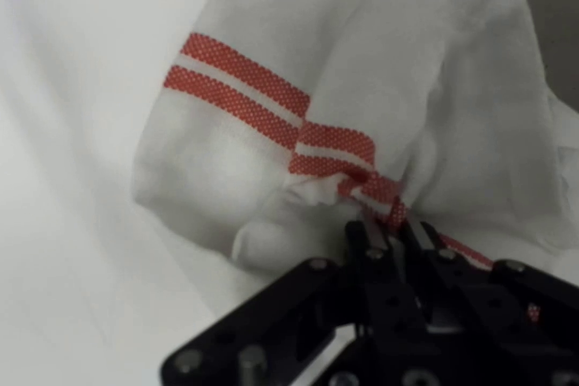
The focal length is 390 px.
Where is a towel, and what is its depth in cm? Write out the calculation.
Position in the image: (345, 108)
Edge pixels: (142, 136), (557, 136)
Span in pixels = 557 − 142 = 415 px
Real span ≈ 16.1 cm
Depth = focal length × real span / span in pixels = 390 × 16.1 / 415 = 15.1 cm
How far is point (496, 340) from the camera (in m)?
0.087
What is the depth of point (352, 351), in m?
0.092
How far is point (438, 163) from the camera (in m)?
0.158
